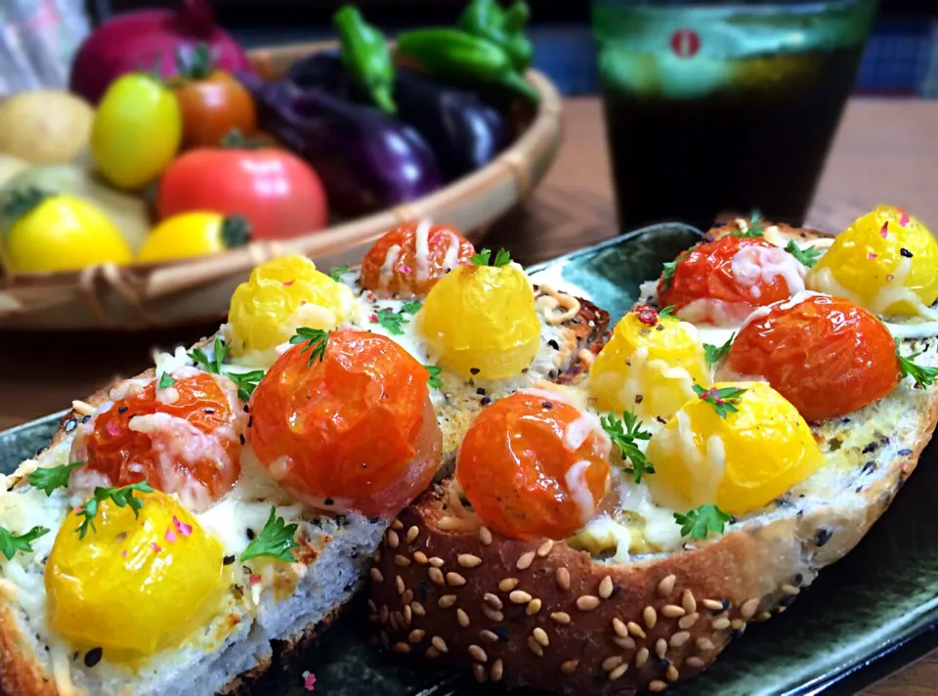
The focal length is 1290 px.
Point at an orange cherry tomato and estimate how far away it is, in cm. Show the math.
Pixel: (347, 423)
Edge pixels: (261, 382), (437, 468)
Span in pixels = sqrt((437 - 261)^2 + (468 - 382)^2) = 196 px
True span: about 3.4 cm
Distance = focal length * true span / span in pixels = 1290 * 3.4 / 196 = 22.4 cm
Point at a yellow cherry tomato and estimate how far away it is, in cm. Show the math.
Pixel: (133, 578)
Edge pixels: (49, 601), (223, 554)
Span in pixels = sqrt((223 - 49)^2 + (601 - 554)^2) = 180 px
True span: about 2.8 cm
Distance = focal length * true span / span in pixels = 1290 * 2.8 / 180 = 20.1 cm
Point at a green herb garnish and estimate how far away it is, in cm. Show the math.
Pixel: (627, 442)
Edge pixels: (614, 413), (645, 474)
Span in pixels = sqrt((645 - 614)^2 + (474 - 413)^2) = 68 px
True span: about 1.2 cm
Distance = focal length * true span / span in pixels = 1290 * 1.2 / 68 = 22.8 cm
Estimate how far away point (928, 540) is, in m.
0.243
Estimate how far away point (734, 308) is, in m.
0.262
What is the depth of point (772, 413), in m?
0.223
